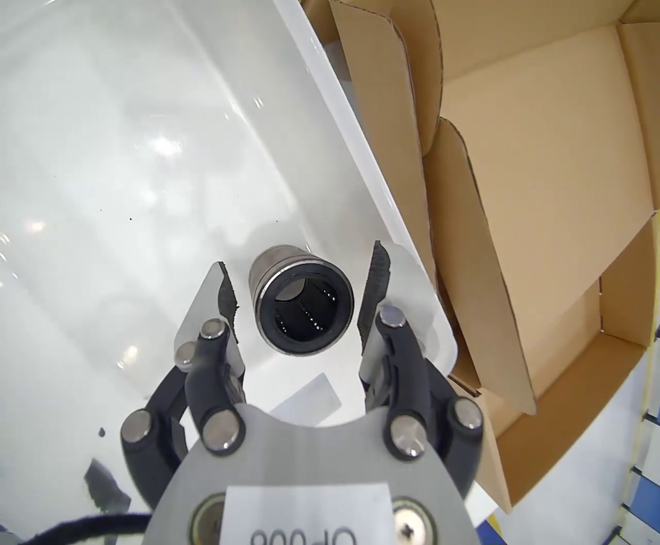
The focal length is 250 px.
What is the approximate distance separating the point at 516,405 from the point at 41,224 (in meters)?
0.302

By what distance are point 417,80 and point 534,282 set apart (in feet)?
0.592

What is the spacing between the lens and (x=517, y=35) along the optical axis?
149 millimetres

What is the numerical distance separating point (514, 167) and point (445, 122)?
11.9 cm

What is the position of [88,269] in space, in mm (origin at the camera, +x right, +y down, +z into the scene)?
(-143, 5, 150)

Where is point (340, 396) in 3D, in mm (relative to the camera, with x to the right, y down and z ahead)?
(18, 120, 219)

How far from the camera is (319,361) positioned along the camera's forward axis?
207 millimetres

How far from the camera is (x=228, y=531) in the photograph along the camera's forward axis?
0.042 m

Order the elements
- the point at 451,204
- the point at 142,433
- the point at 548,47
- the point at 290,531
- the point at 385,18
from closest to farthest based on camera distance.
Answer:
the point at 290,531
the point at 142,433
the point at 385,18
the point at 451,204
the point at 548,47

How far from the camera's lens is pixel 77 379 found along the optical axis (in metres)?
0.157

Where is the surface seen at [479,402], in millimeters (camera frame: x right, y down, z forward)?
(121, 106, 179)

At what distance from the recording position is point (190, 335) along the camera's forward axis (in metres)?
0.083

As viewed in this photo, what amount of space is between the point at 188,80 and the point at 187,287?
0.428 ft

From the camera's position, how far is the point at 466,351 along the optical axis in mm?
180

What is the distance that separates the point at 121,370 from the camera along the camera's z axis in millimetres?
165

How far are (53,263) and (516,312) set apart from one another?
12.42 inches

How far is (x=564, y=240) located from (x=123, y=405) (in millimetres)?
358

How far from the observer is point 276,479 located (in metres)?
0.049

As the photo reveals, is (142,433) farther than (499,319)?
No

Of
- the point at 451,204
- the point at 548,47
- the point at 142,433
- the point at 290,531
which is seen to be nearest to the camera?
the point at 290,531

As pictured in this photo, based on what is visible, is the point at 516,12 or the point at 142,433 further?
the point at 516,12

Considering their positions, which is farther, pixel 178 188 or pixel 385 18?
pixel 178 188

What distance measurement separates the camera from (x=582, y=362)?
1.071 feet
